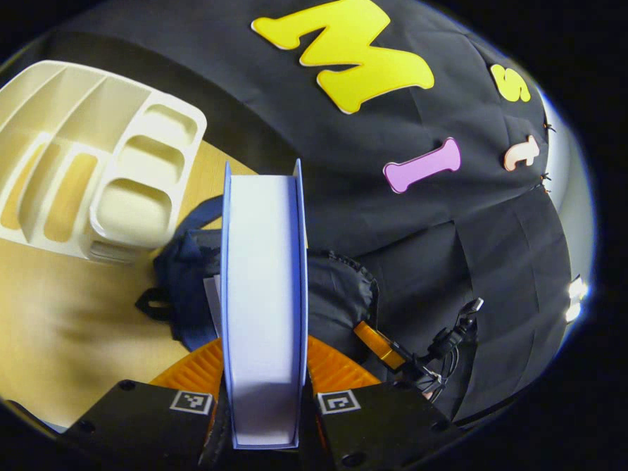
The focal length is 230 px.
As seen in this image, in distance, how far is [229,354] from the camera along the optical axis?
0.091 metres

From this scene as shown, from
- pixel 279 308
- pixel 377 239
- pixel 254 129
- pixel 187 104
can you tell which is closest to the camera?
pixel 279 308

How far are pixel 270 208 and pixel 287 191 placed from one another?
0.015m

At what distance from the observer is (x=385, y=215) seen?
804 mm

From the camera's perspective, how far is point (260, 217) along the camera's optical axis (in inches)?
4.48

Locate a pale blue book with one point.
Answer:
[262,304]

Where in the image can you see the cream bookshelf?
(73, 162)

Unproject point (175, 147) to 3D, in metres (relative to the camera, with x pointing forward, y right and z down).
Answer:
(0.212, -0.161, -0.126)

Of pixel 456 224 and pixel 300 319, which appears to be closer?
pixel 300 319

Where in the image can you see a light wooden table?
(31, 325)

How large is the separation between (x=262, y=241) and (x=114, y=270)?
29.7cm

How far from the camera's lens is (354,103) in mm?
415

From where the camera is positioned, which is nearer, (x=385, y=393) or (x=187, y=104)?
(x=385, y=393)

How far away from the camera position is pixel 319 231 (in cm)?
76.9

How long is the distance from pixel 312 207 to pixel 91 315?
2.265 ft

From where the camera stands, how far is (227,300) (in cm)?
9.8

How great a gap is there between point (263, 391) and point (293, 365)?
0.025m

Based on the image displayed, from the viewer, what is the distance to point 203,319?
321 mm

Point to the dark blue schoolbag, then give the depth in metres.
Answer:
[179,275], 0.307 metres

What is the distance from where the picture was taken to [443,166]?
1.922ft

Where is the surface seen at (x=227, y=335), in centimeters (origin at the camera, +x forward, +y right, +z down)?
(9.3, -4.0, 5.6)
